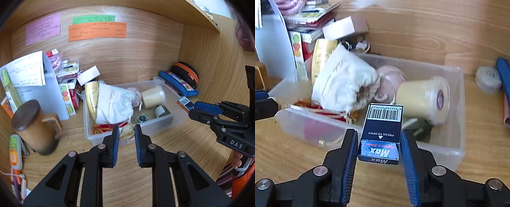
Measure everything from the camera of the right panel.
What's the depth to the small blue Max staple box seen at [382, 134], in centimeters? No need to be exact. About 13 centimeters.
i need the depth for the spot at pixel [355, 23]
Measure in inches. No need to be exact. About 13 inches.
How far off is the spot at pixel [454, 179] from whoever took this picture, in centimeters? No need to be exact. About 7 centimeters.
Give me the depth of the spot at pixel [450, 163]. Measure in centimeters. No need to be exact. About 18 centimeters.
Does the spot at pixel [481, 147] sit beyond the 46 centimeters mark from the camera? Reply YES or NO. NO.
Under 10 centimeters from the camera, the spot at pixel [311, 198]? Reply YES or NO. YES.
